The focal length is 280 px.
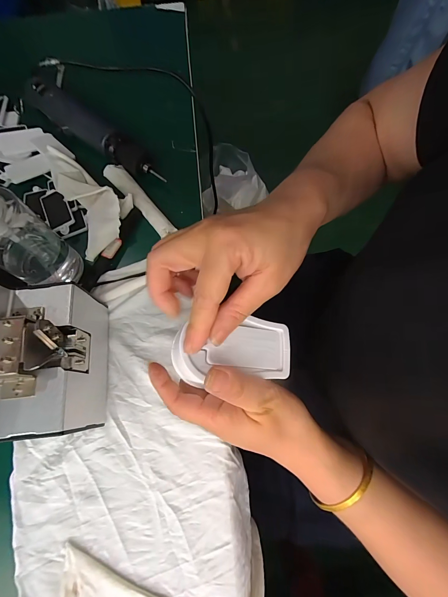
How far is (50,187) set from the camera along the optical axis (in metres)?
0.374

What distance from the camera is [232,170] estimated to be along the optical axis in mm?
919

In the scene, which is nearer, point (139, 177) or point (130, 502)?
point (130, 502)

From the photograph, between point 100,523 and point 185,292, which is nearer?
point 185,292

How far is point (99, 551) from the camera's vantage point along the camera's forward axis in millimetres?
250

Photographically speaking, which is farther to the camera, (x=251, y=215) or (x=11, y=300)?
(x=11, y=300)

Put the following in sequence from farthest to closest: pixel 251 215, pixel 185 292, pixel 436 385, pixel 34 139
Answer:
pixel 34 139 → pixel 436 385 → pixel 185 292 → pixel 251 215

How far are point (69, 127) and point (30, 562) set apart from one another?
491 millimetres

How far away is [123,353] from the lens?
307mm

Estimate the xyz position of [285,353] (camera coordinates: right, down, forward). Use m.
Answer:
(0.051, 0.046, 0.231)

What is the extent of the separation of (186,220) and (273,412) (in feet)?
0.840

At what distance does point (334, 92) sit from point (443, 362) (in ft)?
4.435

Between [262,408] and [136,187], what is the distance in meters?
0.315

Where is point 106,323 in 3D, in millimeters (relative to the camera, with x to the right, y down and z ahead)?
(-134, 28, 319)

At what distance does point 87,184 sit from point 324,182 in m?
0.288

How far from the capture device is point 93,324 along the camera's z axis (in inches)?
12.30

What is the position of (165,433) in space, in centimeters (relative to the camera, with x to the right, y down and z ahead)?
(-5.9, 13.6, 28.1)

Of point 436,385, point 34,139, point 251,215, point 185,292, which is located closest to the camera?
point 251,215

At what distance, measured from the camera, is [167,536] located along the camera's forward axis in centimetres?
25.4

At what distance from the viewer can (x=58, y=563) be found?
9.82 inches

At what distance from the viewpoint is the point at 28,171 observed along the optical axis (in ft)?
1.252

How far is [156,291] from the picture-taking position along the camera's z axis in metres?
0.199

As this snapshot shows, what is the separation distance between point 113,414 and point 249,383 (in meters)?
0.166
